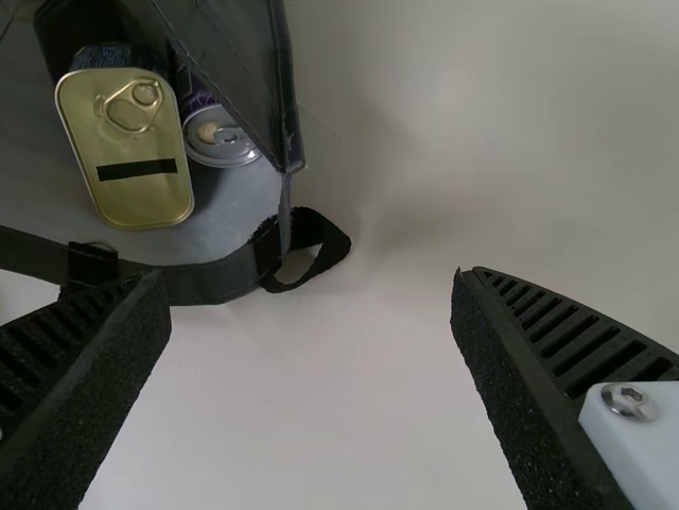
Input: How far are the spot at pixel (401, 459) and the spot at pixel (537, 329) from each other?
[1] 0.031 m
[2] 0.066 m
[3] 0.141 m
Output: [3]
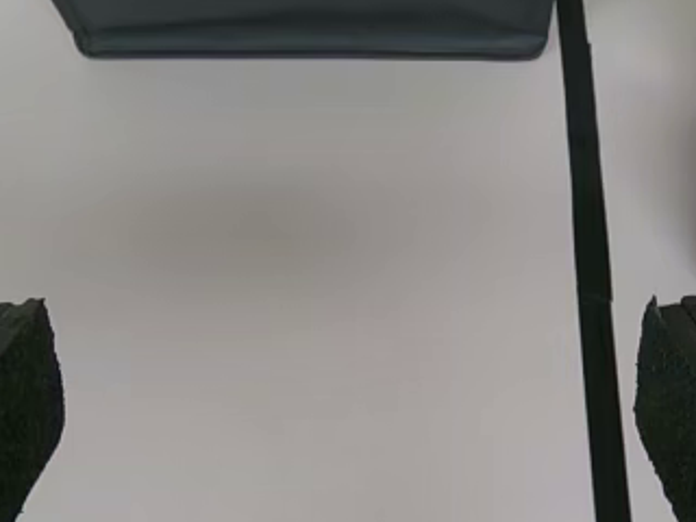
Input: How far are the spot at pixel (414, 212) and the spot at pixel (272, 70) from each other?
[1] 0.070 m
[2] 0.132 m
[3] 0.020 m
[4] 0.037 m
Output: [2]
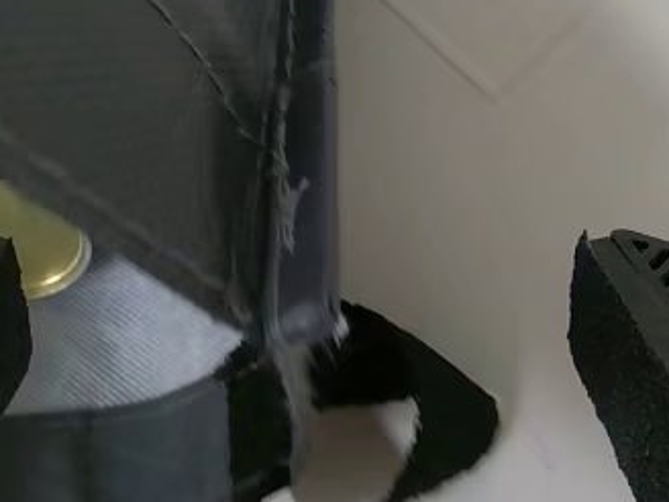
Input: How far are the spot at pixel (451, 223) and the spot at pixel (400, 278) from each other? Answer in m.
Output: 0.016 m
